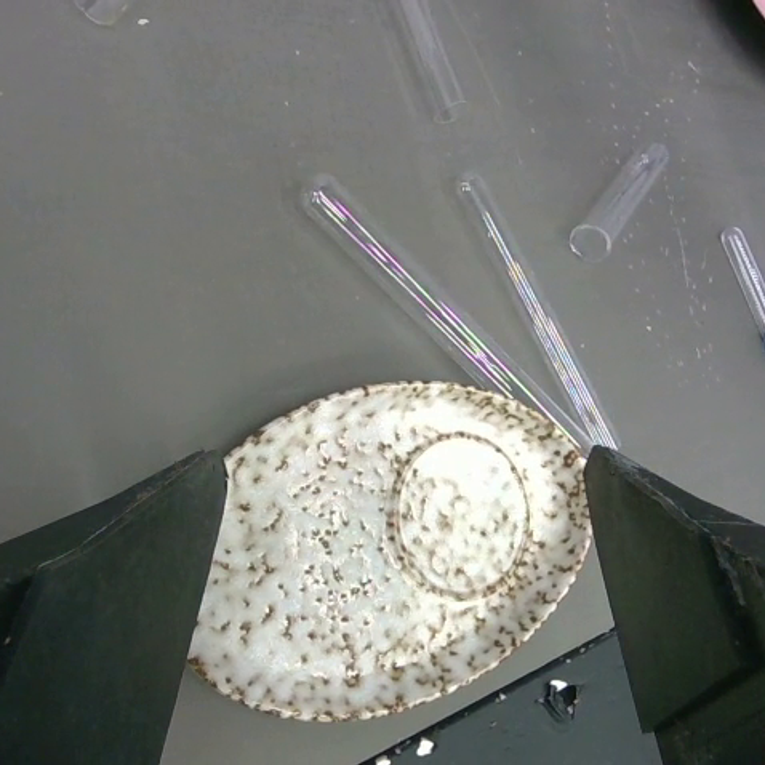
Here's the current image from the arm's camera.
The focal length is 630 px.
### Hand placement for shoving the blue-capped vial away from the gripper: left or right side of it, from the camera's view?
left

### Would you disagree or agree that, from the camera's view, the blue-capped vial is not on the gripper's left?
agree

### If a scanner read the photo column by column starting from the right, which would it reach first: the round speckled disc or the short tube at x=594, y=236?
the short tube

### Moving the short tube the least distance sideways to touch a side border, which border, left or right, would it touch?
right

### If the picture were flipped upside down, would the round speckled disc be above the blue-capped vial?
yes

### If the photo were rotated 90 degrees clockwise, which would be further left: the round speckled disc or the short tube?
the round speckled disc

